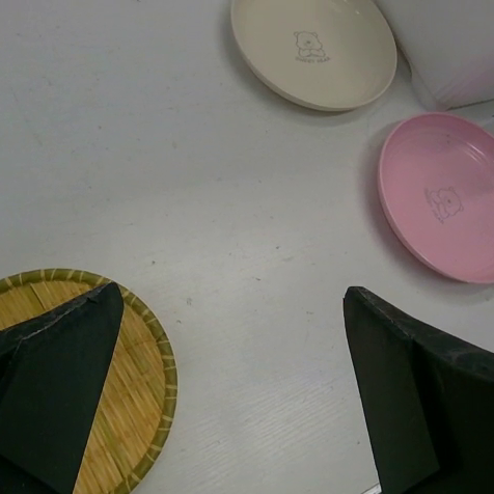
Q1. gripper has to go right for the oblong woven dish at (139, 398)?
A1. No.

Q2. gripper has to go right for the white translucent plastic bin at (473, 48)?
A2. Yes.

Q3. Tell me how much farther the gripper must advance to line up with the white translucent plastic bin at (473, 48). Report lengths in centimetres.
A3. Approx. 32.8 centimetres.

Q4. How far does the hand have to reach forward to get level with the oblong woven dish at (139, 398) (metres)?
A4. It's 0.024 metres.

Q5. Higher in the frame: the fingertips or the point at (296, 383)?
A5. The fingertips are higher in the frame.

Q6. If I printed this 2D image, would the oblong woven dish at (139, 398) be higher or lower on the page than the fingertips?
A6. The oblong woven dish at (139, 398) is lower in the 2D image.

